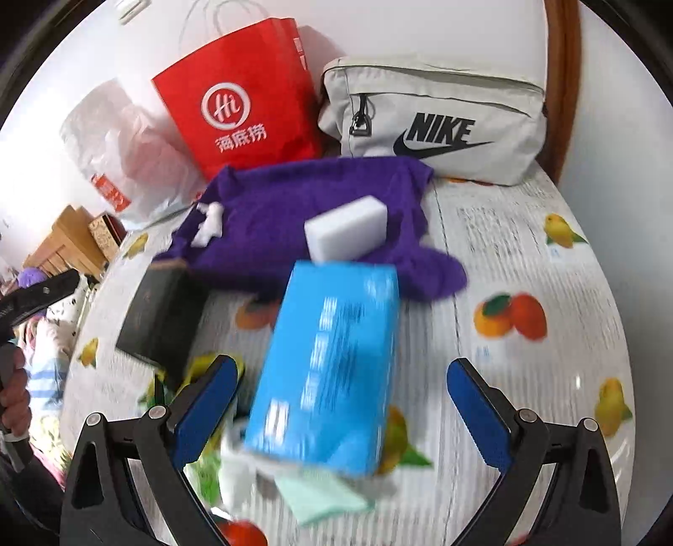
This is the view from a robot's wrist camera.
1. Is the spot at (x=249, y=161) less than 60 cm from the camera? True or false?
true
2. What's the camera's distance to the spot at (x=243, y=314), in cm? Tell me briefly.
The depth of the spot at (x=243, y=314) is 27.2 cm.
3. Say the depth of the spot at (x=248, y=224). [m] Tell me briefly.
The spot at (x=248, y=224) has a depth from the camera of 0.349 m.
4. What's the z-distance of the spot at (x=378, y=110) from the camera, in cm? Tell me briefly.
The camera is separated from the spot at (x=378, y=110) by 28.8 cm.
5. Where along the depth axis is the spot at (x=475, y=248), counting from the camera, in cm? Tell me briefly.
The camera sees the spot at (x=475, y=248) at a depth of 26.3 cm.
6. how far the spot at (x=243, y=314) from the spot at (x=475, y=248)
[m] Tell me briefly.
Going straight from the spot at (x=243, y=314) to the spot at (x=475, y=248) covers 0.269 m.
